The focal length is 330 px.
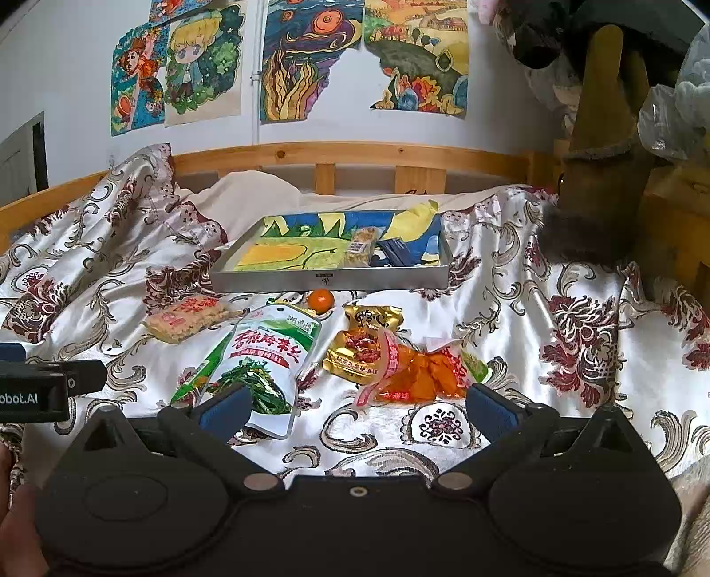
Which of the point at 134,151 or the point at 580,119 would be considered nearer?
the point at 580,119

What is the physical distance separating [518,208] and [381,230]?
0.841ft

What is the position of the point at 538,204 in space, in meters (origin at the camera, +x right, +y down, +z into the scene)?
(0.289, -0.163, 0.459)

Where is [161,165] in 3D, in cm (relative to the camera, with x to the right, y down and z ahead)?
(-48.0, -34.2, 65.0)

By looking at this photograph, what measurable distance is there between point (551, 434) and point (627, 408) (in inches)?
8.18

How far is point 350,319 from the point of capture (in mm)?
359

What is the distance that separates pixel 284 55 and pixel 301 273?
0.641 meters

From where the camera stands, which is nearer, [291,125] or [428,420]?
[428,420]

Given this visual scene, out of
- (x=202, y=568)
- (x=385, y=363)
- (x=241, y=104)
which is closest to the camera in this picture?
(x=202, y=568)

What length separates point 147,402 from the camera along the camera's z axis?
0.858 feet

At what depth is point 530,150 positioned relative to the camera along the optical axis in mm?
710

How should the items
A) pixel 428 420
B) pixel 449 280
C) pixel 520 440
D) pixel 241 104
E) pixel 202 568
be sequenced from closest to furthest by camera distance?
pixel 202 568
pixel 520 440
pixel 428 420
pixel 449 280
pixel 241 104

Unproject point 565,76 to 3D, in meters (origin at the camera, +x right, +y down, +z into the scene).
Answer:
(0.357, -0.400, 0.386)

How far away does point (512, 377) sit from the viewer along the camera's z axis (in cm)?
28.8

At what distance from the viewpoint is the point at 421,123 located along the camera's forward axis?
2.364ft

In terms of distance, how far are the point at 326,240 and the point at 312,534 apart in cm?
59.1

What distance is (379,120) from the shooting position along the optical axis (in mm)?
727

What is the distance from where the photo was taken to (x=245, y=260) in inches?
22.13

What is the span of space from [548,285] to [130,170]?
827 mm

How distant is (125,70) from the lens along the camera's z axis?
65.0 cm

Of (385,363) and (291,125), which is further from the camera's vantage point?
(291,125)

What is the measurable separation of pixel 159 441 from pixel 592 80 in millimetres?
550

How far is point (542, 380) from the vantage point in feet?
0.902
